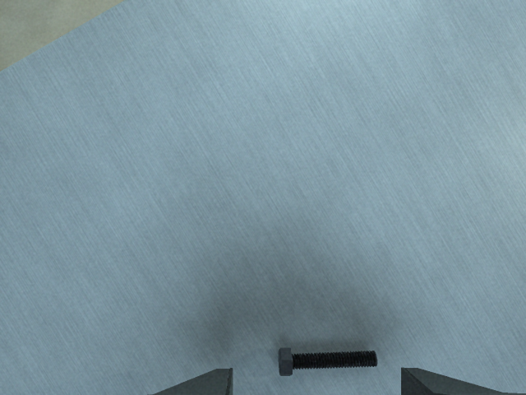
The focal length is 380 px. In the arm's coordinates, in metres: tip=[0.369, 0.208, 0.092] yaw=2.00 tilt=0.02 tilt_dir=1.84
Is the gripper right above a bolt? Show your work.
Bolt: at (324, 360)
Where the gripper would land: (309, 368)
Error right in the image ≈ 0.005 m
Error up in the image ≈ 0.006 m
Image right, in the arm's axes = (cos(yaw), sin(yaw)) = (cos(2.00), sin(2.00)) = (-0.416, 0.909)
Image up, in the arm's axes = (-sin(yaw), cos(yaw)) = (-0.909, -0.416)
Move = error right × image right + error up × image up = 0.005 × (-0.416, 0.909) + 0.006 × (-0.909, -0.416) = (-0.008, 0.002) m
Target = tip + move = (0.369, 0.208) + (-0.008, 0.002) = (0.361, 0.210) m
Distance to move = √((-0.008)² + 0.002²) = 0.008 m
Lined up (within 0.02 m)? 0.008 < 0.02, so yes
